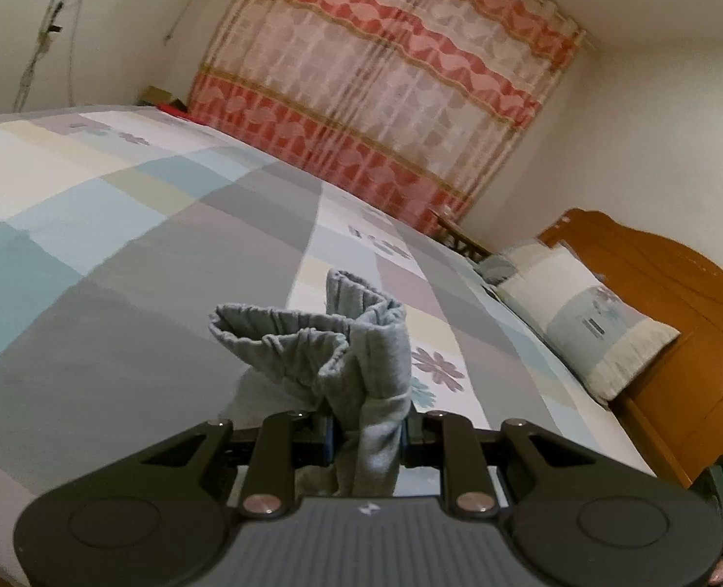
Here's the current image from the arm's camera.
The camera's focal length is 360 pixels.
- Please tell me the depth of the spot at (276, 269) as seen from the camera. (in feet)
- around 1.9 ft
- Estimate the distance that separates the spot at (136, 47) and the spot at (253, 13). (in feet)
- around 2.7 ft
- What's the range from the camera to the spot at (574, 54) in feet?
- around 6.5 ft
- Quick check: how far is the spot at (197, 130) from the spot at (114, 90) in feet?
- around 3.4 ft
